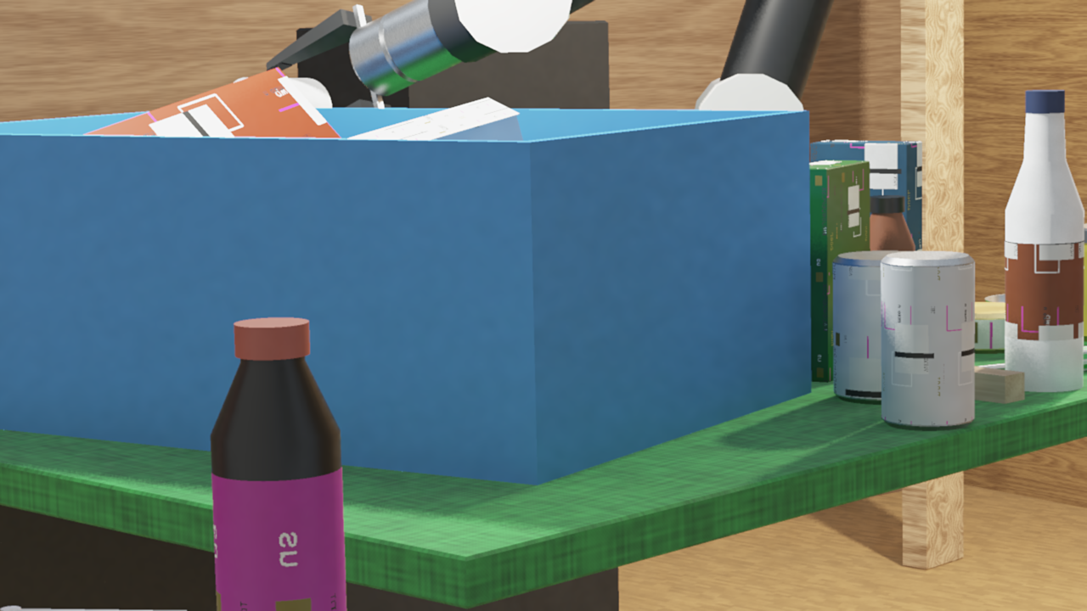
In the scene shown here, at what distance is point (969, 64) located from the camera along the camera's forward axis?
595.5 cm

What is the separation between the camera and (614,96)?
5363mm

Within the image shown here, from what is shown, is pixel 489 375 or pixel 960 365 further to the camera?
pixel 960 365

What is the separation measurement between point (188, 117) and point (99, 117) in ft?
0.576

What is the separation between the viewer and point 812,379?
6.307 feet

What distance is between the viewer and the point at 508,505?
58.08 inches

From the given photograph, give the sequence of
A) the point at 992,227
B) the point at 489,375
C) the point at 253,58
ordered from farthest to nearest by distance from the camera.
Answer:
the point at 992,227
the point at 253,58
the point at 489,375

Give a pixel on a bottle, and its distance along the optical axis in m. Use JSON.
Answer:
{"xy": [1044, 256], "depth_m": 1.836}

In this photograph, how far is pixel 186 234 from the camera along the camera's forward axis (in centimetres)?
166.7

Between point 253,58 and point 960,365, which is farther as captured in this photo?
point 253,58

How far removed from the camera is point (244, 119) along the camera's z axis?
6.316 feet

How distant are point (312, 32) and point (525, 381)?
0.829m

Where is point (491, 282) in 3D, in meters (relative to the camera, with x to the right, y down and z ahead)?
(-0.033, -0.015, 1.535)

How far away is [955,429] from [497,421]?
1.169 ft

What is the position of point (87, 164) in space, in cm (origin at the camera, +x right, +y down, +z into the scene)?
(-32.6, -10.1, 170.9)

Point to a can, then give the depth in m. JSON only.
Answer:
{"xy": [927, 340], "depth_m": 1.683}

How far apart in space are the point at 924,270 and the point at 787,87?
596mm

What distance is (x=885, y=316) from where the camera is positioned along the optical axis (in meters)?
1.704

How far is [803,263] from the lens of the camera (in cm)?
184.7
